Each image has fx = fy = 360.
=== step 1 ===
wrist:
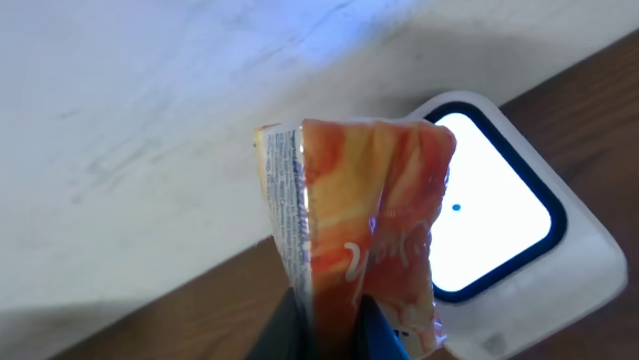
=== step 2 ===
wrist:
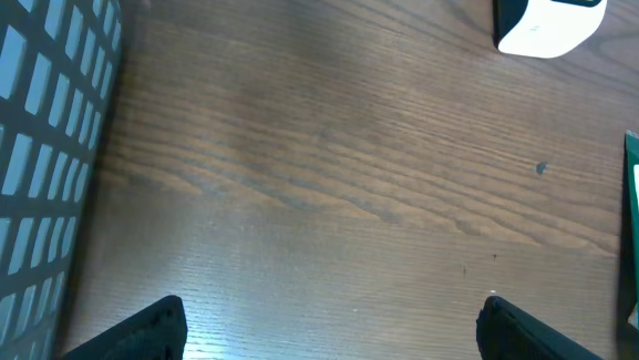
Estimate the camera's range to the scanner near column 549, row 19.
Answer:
The scanner near column 549, row 19 sits 33.8cm from the camera.
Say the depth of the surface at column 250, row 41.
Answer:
Along the camera's viewing axis, the surface at column 250, row 41 is 33.2cm out.
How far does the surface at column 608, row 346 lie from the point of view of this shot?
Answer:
The camera's distance to the surface at column 608, row 346 comes out to 37.4cm.
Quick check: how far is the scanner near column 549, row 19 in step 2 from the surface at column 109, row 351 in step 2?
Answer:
The distance from the scanner near column 549, row 19 in step 2 to the surface at column 109, row 351 in step 2 is 42.0cm.
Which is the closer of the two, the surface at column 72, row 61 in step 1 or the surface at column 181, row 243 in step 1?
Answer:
Between the surface at column 181, row 243 in step 1 and the surface at column 72, row 61 in step 1, the nearer to the camera turns out to be the surface at column 72, row 61 in step 1.
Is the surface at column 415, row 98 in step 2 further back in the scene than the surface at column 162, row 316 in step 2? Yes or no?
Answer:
Yes.
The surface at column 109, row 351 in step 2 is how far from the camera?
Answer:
From the lens, the surface at column 109, row 351 in step 2 is about 6.6cm away.
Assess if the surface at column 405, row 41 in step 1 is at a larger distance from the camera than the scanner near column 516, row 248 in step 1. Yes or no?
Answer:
Yes.
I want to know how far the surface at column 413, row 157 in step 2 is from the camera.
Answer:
The picture puts the surface at column 413, row 157 in step 2 at a depth of 35.2cm.
